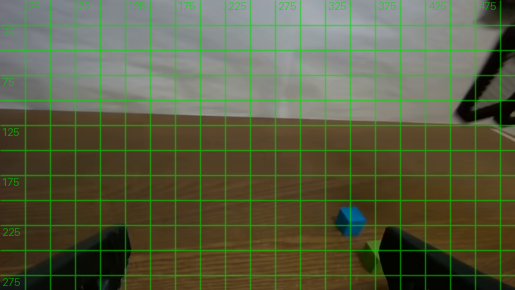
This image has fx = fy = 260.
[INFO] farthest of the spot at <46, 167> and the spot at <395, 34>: the spot at <395, 34>
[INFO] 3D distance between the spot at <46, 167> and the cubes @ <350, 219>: 17.8in
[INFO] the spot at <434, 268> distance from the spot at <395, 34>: 28.3in
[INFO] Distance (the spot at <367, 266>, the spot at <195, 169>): 11.3in
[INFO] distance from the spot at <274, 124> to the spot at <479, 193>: 17.2in
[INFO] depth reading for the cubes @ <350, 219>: 13.8in
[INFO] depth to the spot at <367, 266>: 12.3in
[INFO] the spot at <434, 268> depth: 2.7in
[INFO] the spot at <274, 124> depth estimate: 25.5in
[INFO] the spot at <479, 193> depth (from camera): 19.5in
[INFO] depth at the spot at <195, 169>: 17.3in
